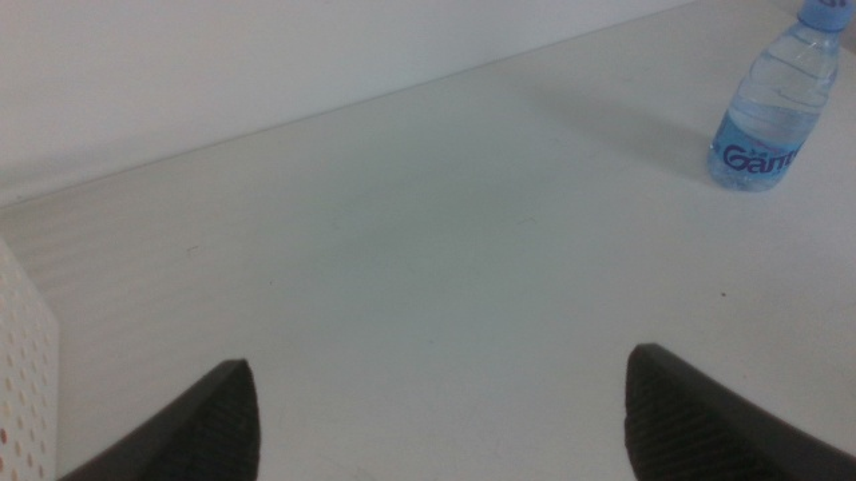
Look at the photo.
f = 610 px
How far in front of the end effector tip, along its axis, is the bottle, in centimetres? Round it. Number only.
37

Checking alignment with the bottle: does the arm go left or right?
right

